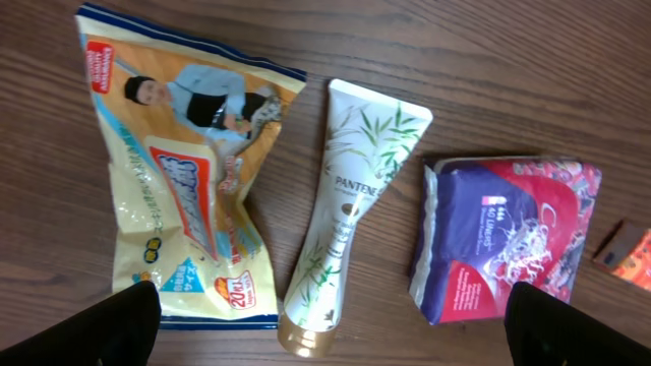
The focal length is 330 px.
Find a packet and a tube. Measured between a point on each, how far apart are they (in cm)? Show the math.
Packet: at (510, 204), depth ≈ 23.3 cm
Tube: at (378, 125), depth ≈ 23.3 cm
Offset across the image ≈ 10.9 cm
Depth offset = 23.3 - 23.3 = 0.0 cm
Distance = √(offset across the image² + depth offset²) = √(10.9² + 0.0²) = 10.9 cm
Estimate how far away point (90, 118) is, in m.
0.23
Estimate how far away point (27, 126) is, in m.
0.23
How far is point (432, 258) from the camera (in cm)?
26.0
